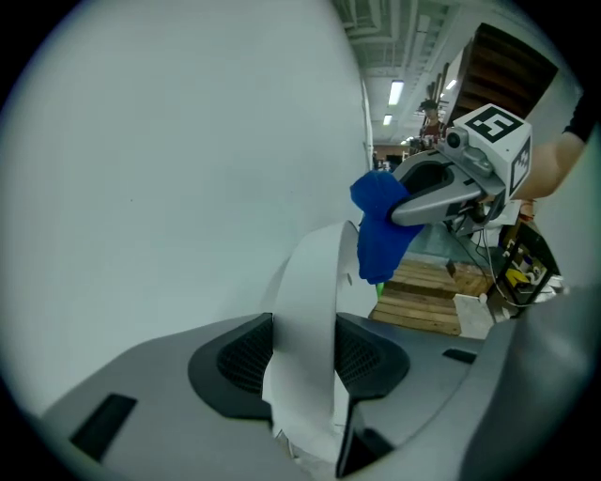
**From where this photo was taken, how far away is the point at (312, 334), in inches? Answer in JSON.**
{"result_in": 3.8}

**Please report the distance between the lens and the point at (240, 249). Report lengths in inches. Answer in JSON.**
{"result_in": 6.2}

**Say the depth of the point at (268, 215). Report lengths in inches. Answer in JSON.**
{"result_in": 7.6}

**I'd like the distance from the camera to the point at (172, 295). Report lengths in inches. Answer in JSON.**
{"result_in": 3.7}

